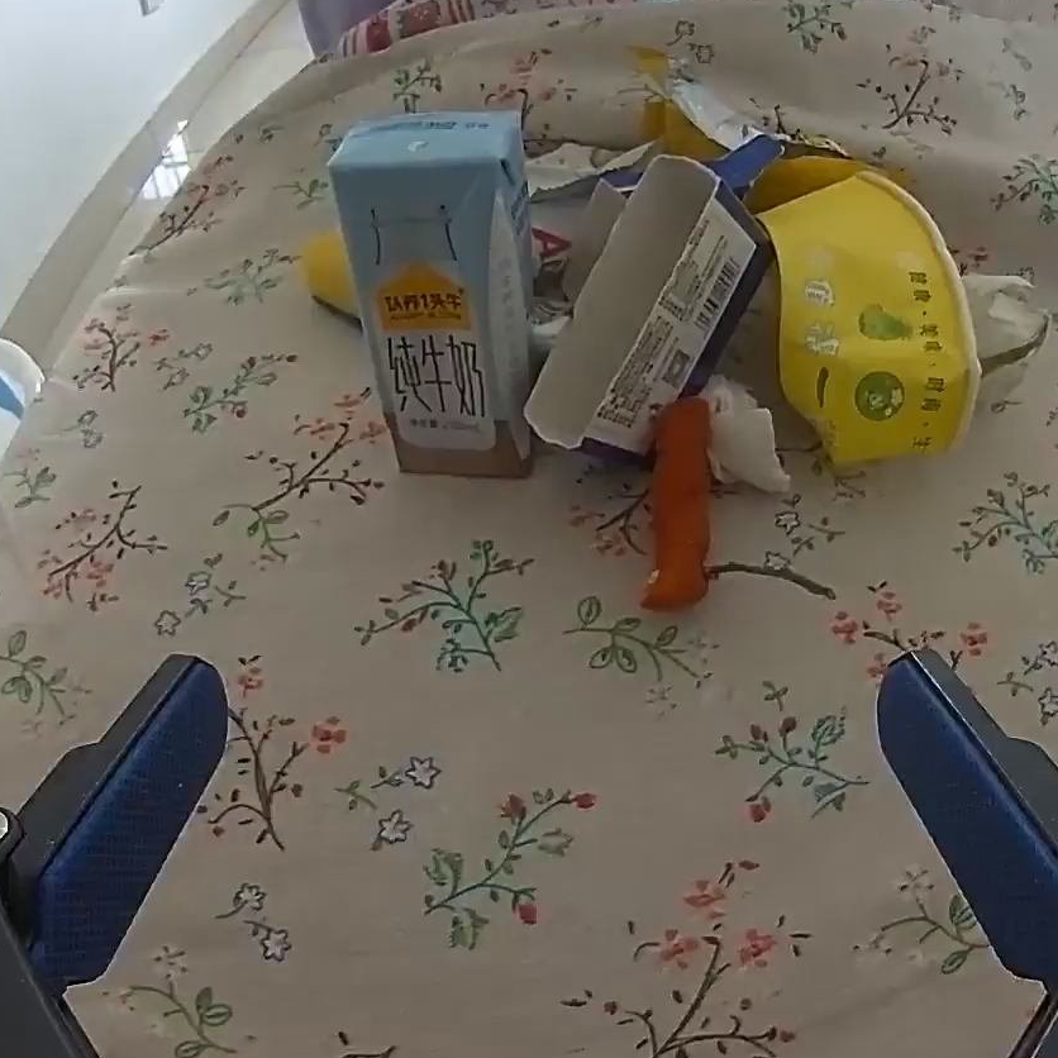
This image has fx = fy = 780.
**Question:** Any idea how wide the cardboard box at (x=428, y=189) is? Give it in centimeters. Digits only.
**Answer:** 4.9

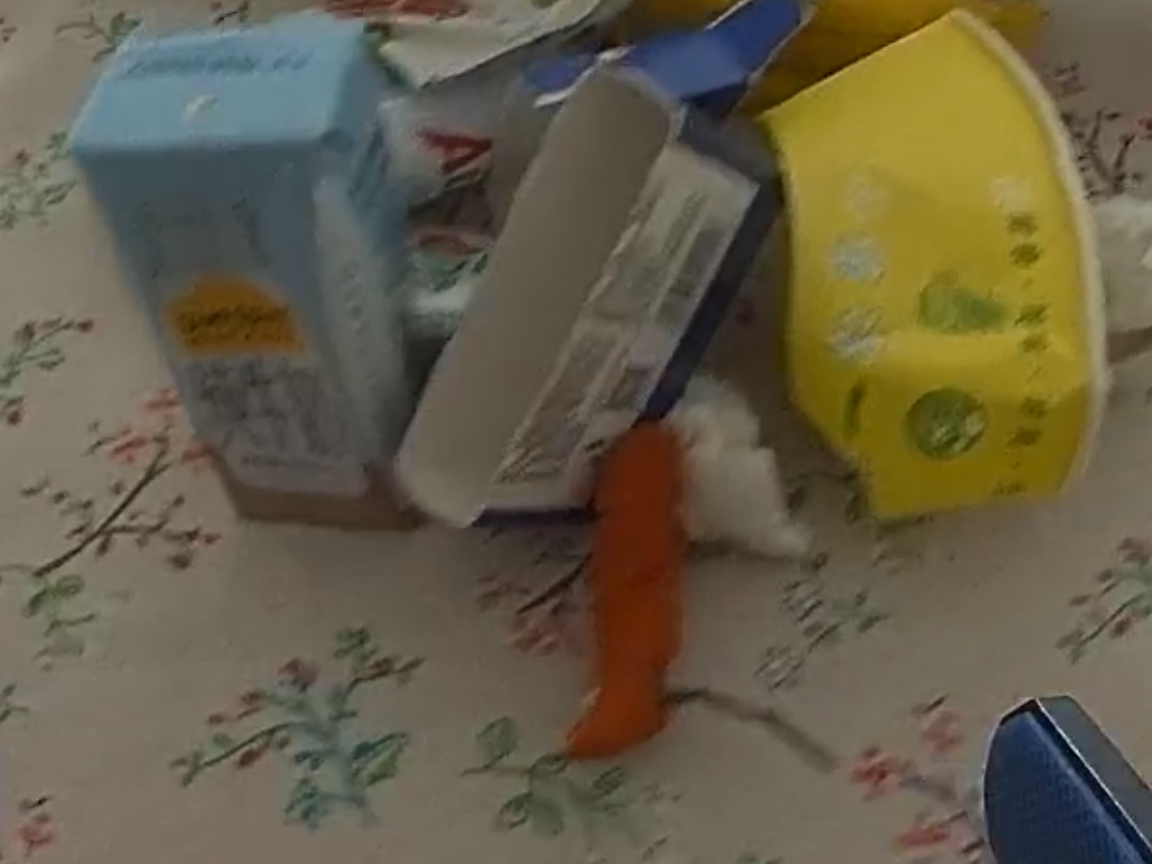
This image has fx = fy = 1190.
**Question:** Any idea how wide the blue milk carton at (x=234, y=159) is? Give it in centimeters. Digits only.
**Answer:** 5.2

